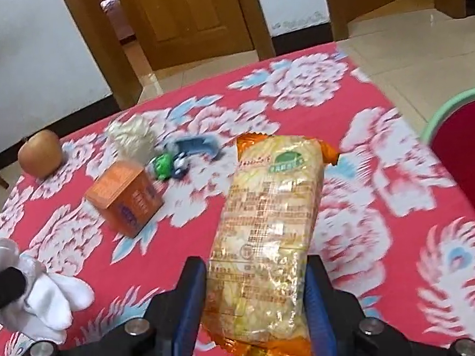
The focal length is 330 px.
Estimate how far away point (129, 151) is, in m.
0.306
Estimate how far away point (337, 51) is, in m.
0.423
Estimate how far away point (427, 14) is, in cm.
177.1
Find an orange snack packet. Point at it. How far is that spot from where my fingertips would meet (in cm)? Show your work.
Where the fingertips would meet: at (254, 272), depth: about 12.9 cm
Orange snack packet: at (267, 233), depth: about 11.8 cm
Ahead = object depth - fingertip depth = 11.8 - 12.9 = -1.1 cm
Right of the fingertips: about 0.5 cm
Down from the fingertips: about -1.8 cm
Total distance = sqrt(ahead^2 + right^2 + down^2) = sqrt((-1.1)^2 + 0.5^2 + (-1.8)^2) = 2.2 cm
